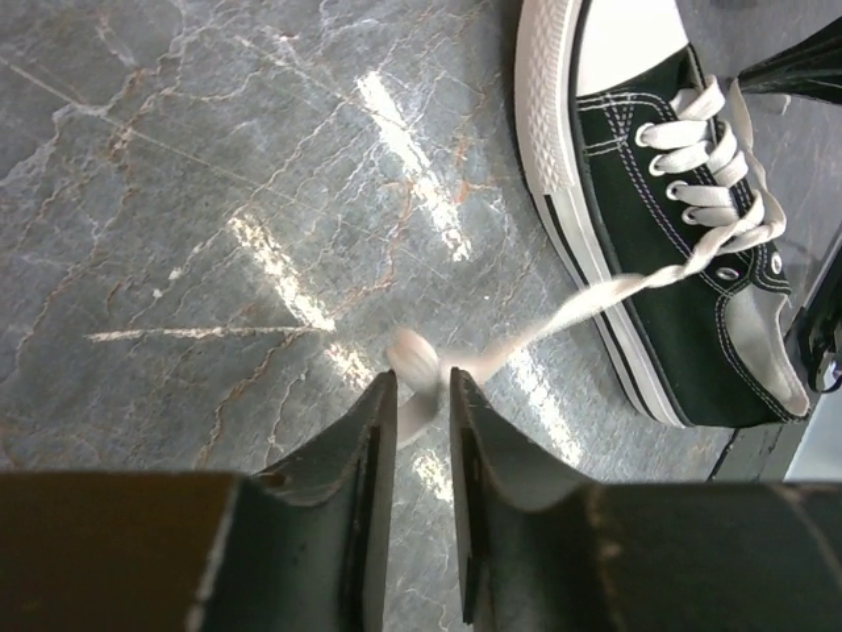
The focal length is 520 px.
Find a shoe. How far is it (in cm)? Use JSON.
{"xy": [653, 216], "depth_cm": 23.2}
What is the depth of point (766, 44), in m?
0.365
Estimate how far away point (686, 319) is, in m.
0.258
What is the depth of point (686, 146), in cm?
21.2
